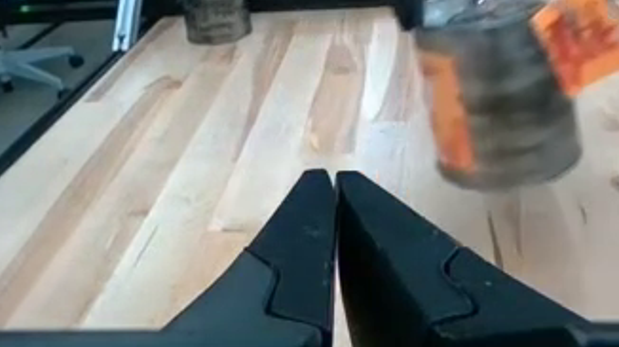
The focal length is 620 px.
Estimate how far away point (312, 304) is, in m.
0.062
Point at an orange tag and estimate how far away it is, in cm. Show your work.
Pixel: (578, 29)
Edge pixels: (547, 52), (616, 21)
Apparent size = √((616 − 547)² + (52 − 21)²) = 76 px
Real size ≈ 3.8 cm
Depth = focal length × real size ÷ apparent size = 620 × 3.8 ÷ 76 = 31.0 cm
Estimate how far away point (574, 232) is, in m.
0.358
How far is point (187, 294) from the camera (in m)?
0.348
